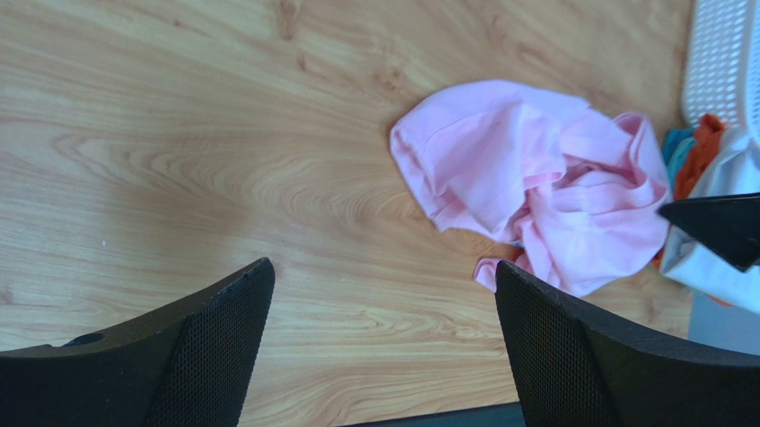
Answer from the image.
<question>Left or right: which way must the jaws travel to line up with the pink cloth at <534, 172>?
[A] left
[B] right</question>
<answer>B</answer>
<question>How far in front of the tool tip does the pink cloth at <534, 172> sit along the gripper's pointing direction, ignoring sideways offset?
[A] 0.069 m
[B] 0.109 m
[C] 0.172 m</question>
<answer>C</answer>
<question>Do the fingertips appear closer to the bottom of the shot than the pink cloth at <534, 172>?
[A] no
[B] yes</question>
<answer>B</answer>
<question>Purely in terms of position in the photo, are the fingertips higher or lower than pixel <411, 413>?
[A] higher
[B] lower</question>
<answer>A</answer>
